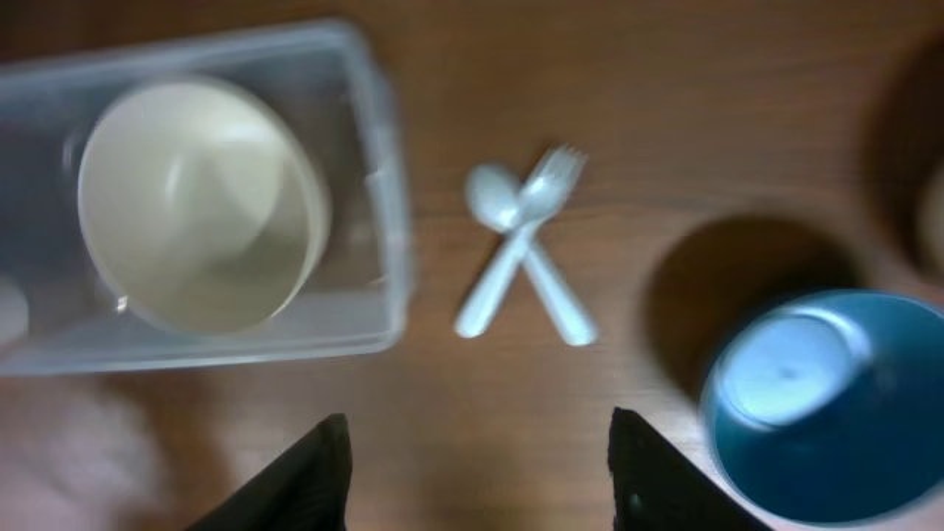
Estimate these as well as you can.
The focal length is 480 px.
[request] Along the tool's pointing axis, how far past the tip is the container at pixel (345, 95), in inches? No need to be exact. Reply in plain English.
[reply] Looking down the gripper's axis, the fingertips are behind the container at pixel (345, 95) by 12 inches.
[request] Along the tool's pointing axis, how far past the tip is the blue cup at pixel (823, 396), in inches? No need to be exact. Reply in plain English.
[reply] Looking down the gripper's axis, the fingertips are behind the blue cup at pixel (823, 396) by 9 inches.
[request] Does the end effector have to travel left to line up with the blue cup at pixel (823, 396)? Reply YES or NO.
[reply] NO.
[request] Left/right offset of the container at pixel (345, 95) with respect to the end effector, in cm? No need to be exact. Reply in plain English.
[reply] The left-right offset of the container at pixel (345, 95) with respect to the end effector is 9 centimetres to the left.
